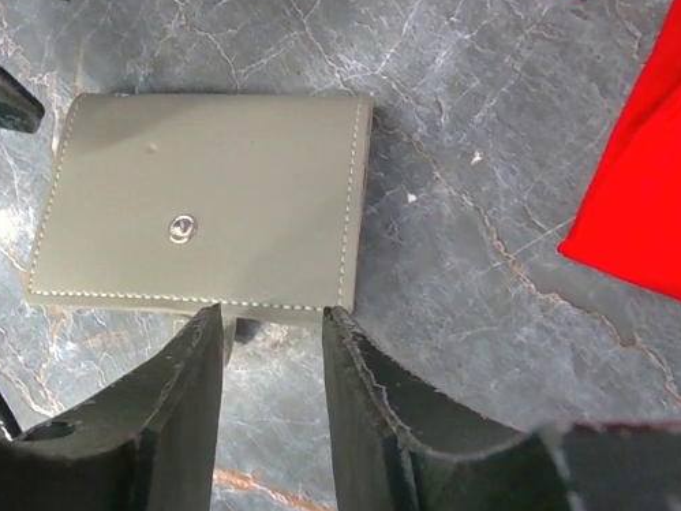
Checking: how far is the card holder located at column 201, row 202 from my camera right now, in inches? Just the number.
6.8
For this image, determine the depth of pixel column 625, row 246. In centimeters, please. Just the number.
18.1
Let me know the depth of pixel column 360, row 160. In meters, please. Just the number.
0.172
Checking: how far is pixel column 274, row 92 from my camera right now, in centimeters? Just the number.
20.1
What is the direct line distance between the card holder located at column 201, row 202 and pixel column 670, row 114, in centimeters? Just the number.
13.2
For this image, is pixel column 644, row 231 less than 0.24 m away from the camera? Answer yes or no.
yes
